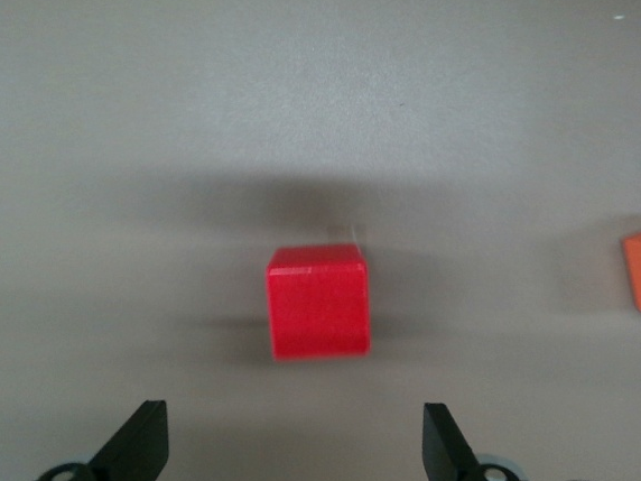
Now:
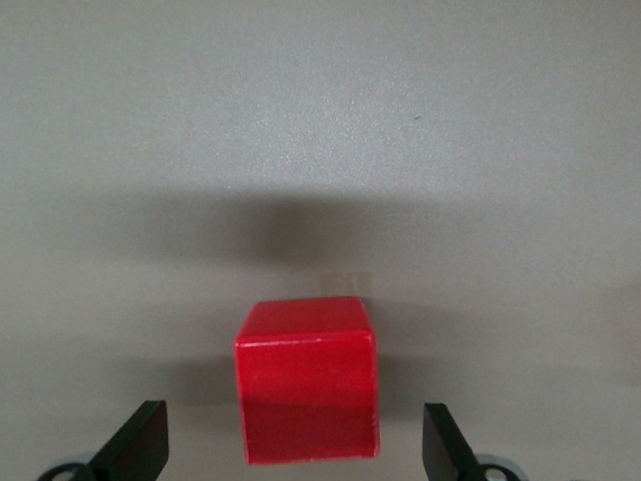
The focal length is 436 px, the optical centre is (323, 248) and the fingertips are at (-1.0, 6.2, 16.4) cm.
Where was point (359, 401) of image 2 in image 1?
[354, 314]
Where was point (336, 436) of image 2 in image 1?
[338, 339]
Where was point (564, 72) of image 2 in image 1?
[516, 68]
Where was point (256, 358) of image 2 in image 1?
[280, 283]
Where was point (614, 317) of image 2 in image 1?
[554, 261]
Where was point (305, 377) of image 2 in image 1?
[316, 296]
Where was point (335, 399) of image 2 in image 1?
[338, 312]
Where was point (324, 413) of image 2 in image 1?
[330, 322]
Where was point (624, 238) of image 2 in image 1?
[563, 198]
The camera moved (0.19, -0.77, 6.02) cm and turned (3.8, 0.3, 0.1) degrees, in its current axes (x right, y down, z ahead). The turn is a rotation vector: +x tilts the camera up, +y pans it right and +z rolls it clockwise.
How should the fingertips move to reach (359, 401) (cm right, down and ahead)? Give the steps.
Same point in image 1: (354, 314)
Lens distortion: small
Without the rotation = (354, 314) rotated by (-3.8, -0.3, -0.1) degrees = (352, 344)
Parallax in y = 344 - 401 = -57 px
Pixels from centre = 344 - 248 = 96 px
Depth = (focal length * move down - pixels from centre * move ahead) / parallax = (436 * (-0.77) - 96 * 6.02) / (-57) = (-335.72 - 577.92) / (-57) = -913.64 / (-57) = 16.0 cm
Right of the camera = (x - centre x) * depth / focal length = (359 - 323) * 16.0 / 436 = 1.3 cm
Down from the camera = (y - centre y) * depth / focal length = (401 - 248) * 16.0 / 436 = 5.6 cm
Offset = (right, down, depth) - fingertips = (1.3, 5.6, 16.0) - (-1.0, 6.2, 16.4) = (2.3, -0.6, -0.4) cm
Between the fingers? maybe
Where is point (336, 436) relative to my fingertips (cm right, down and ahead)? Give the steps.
Same point in image 1: (338, 339)
Lens distortion: small
Without the rotation = (338, 339) rotated by (-3.8, -0.3, -0.1) degrees = (336, 370)
Parallax in y = 370 - 436 = -66 px
Pixels from centre = 370 - 248 = 122 px
Depth = (focal length * move down - pixels from centre * move ahead) / parallax = (436 * (-0.77) - 122 * 6.02) / (-66) = (-335.72 - 734.44) / (-66) = -1070.16 / (-66) = 16.2 cm
Right of the camera = (x - centre x) * depth / focal length = (336 - 323) * 16.2 / 436 = 0.5 cm
Down from the camera = (y - centre y) * depth / focal length = (436 - 248) * 16.2 / 436 = 7.0 cm
Offset = (right, down, depth) - fingertips = (0.5, 7.0, 16.2) - (-1.0, 6.2, 16.4) = (1.5, 0.8, -0.2) cm
Between the fingers? yes
